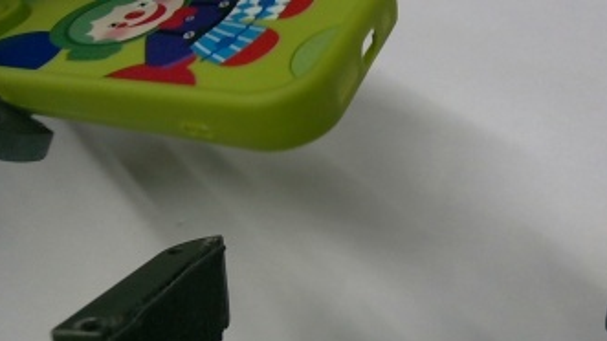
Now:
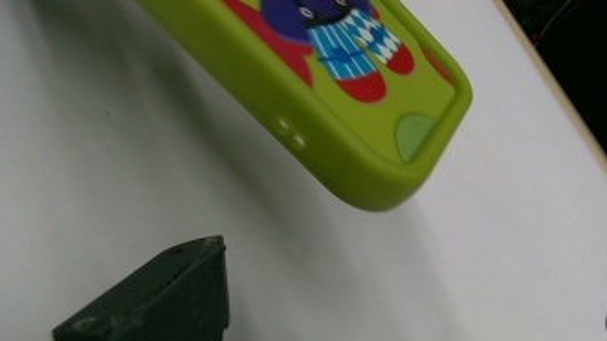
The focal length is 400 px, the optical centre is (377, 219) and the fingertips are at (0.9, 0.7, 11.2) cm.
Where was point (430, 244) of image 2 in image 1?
[512, 165]
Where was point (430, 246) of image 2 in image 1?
[513, 166]
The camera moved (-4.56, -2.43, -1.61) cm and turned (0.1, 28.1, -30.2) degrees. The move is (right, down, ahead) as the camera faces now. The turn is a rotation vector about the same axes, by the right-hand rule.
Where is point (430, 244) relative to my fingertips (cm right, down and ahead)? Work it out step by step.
Same point in image 1: (512, 165)
Lens distortion: small
Corrected for the turn = (512, 165) rotated by (-0.1, -28.1, 30.2) degrees = (327, 190)
Disparity in x = 327 - 430 = -103 px
Pixels from centre = 327 - 377 = -50 px
Depth = (focal length * move right - pixels from centre * move ahead) / disparity = (400 * (-4.56) - (-50) * (-1.61)) / (-103) = (-1824 - 80.5) / (-103) = -1904.5 / (-103) = 18.5 cm
Right of the camera = (x - centre x) * depth / focal length = (430 - 377) * 18.5 / 400 = 2.5 cm
Down from the camera = (y - centre y) * depth / focal length = (244 - 219) * 18.5 / 400 = 1.2 cm
From the fingertips = (right, down, depth) - fingertips = (2.5, 1.2, 18.5) - (0.9, 0.7, 11.2) = (1.6, 0.5, 7.3) cm
Would closing now pinch that exact spot? no
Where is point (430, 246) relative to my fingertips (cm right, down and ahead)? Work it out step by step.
Same point in image 1: (513, 166)
Lens distortion: small
Corrected for the turn = (513, 166) rotated by (-0.1, -28.1, 30.2) degrees = (328, 191)
Disparity in x = 328 - 430 = -102 px
Pixels from centre = 328 - 377 = -49 px
Depth = (focal length * move right - pixels from centre * move ahead) / disparity = (400 * (-4.56) - (-49) * (-1.61)) / (-102) = (-1824 - 78.89) / (-102) = -1902.89 / (-102) = 18.7 cm
Right of the camera = (x - centre x) * depth / focal length = (430 - 377) * 18.7 / 400 = 2.5 cm
Down from the camera = (y - centre y) * depth / focal length = (246 - 219) * 18.7 / 400 = 1.3 cm
From the fingertips = (right, down, depth) - fingertips = (2.5, 1.3, 18.7) - (0.9, 0.7, 11.2) = (1.6, 0.6, 7.5) cm
Would closing now pinch that exact spot? no
